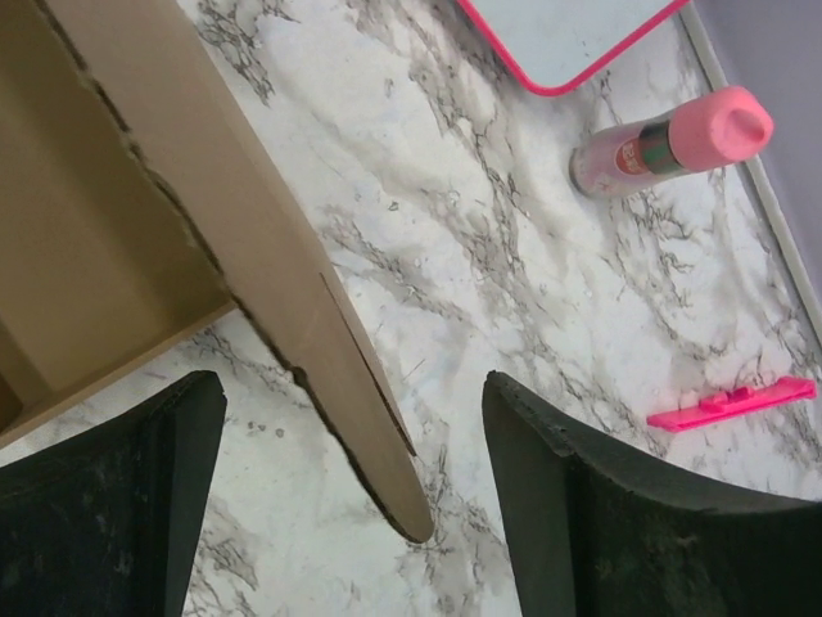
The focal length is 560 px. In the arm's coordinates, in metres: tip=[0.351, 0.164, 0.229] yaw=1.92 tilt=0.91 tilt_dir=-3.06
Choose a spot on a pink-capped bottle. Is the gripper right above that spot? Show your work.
Pink-capped bottle: pixel (671, 142)
Where the gripper would land: (256, 342)
Gap right in the picture ≈ 0.230 m
Gap up in the picture ≈ 0.116 m
Picture right, in the arm's axes = (cos(yaw), sin(yaw)) = (cos(1.92), sin(1.92)) = (-0.342, 0.940)
Picture up, in the arm's axes = (-sin(yaw), cos(yaw)) = (-0.940, -0.342)
Move = gap right × picture right + gap up × picture up = 0.230 × (-0.342, 0.940) + 0.116 × (-0.940, -0.342) = (-0.188, 0.177) m
Target = tip + move = (0.351, 0.164) + (-0.188, 0.177) = (0.163, 0.341) m
Distance to move = √((-0.188)² + 0.177²) = 0.258 m
Lined up (within 0.02 m)? 0.258 ≥ 0.02, so no
